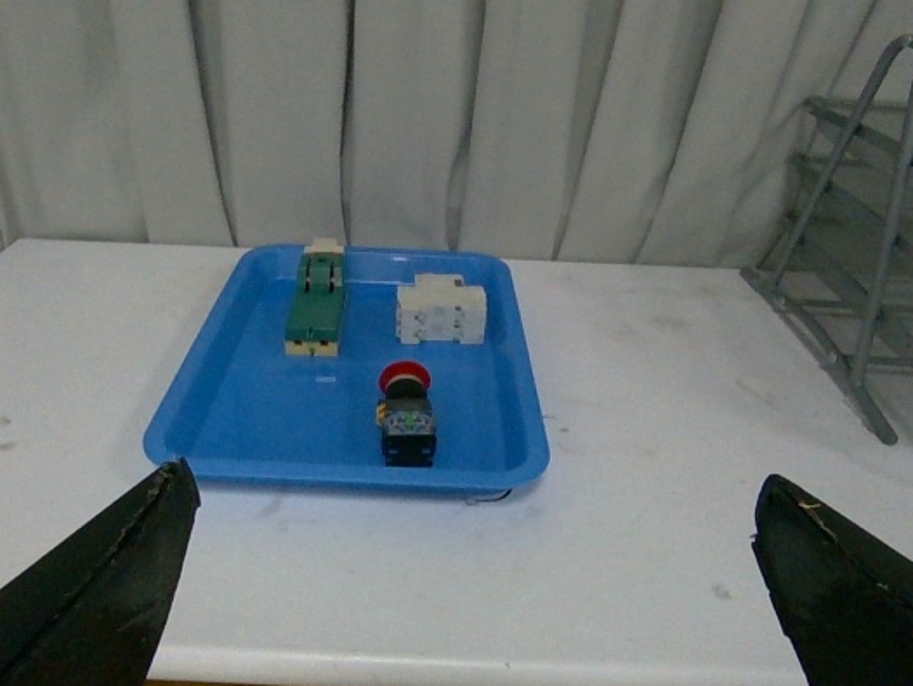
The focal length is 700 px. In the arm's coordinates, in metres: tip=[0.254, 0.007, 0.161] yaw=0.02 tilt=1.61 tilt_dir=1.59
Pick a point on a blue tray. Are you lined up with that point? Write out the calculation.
Blue tray: pixel (257, 415)
Where the gripper would land if lowered vertically: below the picture
Gap right in the picture ~ -0.105 m
Gap up in the picture ~ 0.346 m
Picture right, in the arm's axes = (cos(yaw), sin(yaw)) = (cos(0.02), sin(0.02)) = (1.000, 0.020)
Picture up, in the arm's axes = (-sin(yaw), cos(yaw)) = (-0.020, 1.000)
Move = gap right * picture right + gap up * picture up = -0.105 * (1.000, 0.020) + 0.346 * (-0.020, 1.000) = (-0.112, 0.344) m
Target = tip + move = (0.254, 0.007) + (-0.112, 0.344) = (0.142, 0.351) m
Length of the move = sqrt((-0.112)**2 + 0.344**2) = 0.362 m
Lined up (within 0.02 m)? 0.362 >= 0.02, so no
